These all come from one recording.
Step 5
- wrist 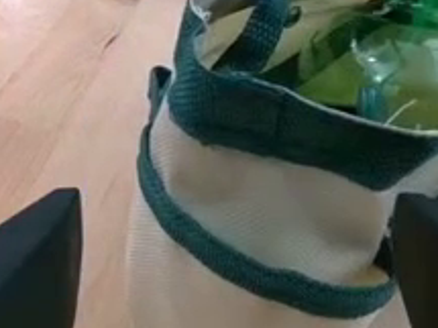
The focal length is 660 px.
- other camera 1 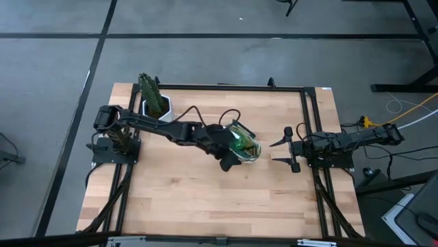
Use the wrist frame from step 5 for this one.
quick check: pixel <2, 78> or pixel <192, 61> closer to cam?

pixel <192, 61>

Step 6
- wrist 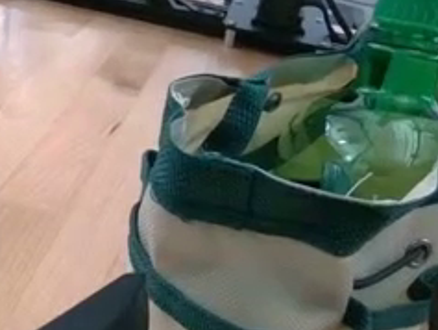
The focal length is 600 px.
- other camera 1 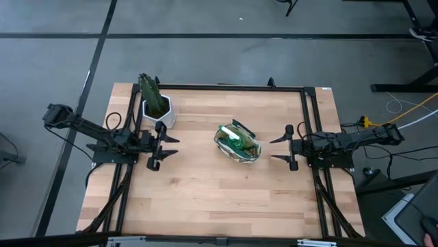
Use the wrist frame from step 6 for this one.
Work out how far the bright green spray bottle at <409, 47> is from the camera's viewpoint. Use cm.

20.3cm

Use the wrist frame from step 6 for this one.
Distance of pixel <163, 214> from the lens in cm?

15.9cm

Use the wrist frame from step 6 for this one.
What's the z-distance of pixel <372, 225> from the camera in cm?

14.3cm

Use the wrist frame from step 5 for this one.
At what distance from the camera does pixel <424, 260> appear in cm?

9.7cm

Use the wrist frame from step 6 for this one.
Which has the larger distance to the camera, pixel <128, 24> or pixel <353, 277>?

pixel <128, 24>

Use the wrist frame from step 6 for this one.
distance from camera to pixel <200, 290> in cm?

16.4cm

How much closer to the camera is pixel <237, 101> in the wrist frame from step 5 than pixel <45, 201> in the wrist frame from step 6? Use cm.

21.3cm

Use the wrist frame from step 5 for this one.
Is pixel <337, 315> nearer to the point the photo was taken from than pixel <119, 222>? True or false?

true

